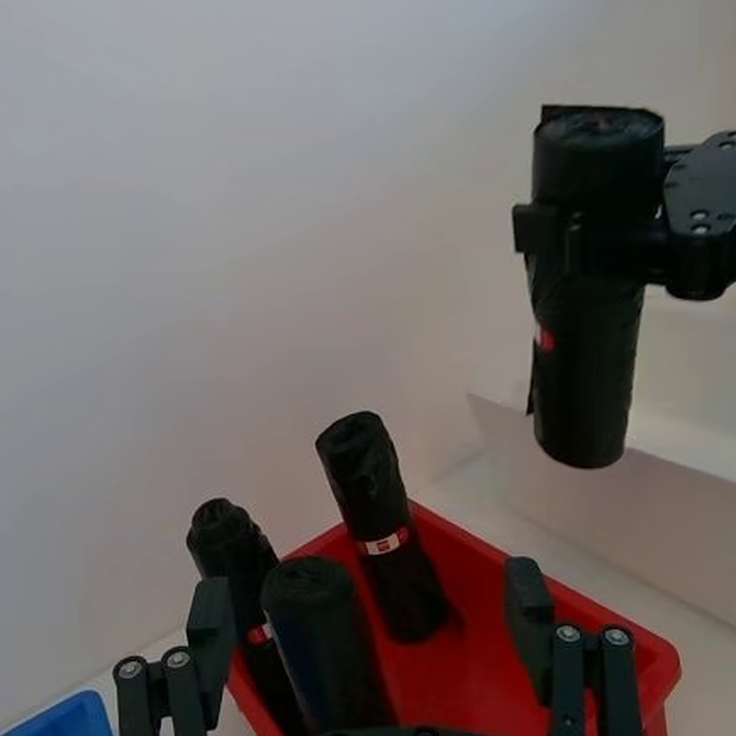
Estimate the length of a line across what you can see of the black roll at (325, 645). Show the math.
Actual size ~ 3.8 cm
Opposite edges: (282, 659), (368, 632)
Apparent size = sqrt((368 - 282)**2 + (659 - 632)**2) = 90 px
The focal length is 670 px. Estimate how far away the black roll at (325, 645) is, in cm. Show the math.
Distance = focal length * actual size / apparent size = 670 * 3.8 / 90 = 28.3 cm
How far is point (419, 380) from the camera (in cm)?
61.6
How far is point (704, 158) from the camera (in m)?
0.247
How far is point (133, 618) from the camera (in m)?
0.524
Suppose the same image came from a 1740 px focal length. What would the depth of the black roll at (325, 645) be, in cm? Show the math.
Distance = focal length * actual size / apparent size = 1740 * 3.8 / 90 = 73.5 cm
